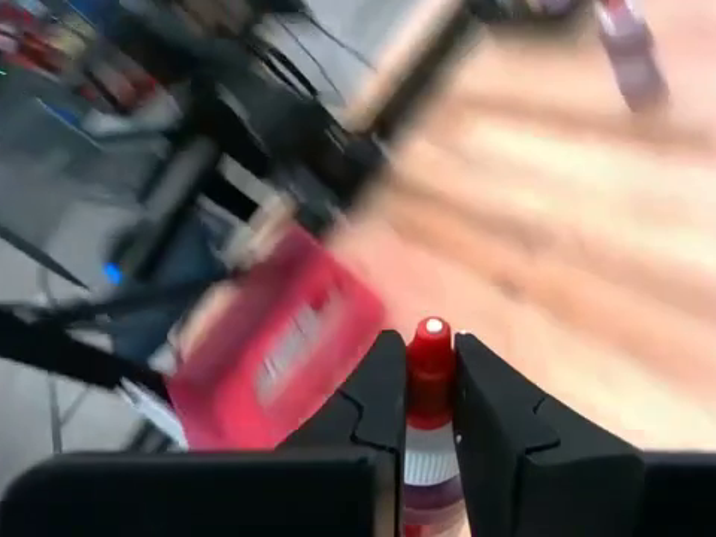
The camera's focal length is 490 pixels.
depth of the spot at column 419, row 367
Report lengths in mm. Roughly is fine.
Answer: 94 millimeters
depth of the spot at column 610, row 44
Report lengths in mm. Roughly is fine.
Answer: 400 millimeters
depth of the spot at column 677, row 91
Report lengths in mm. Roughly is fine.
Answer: 423 millimeters
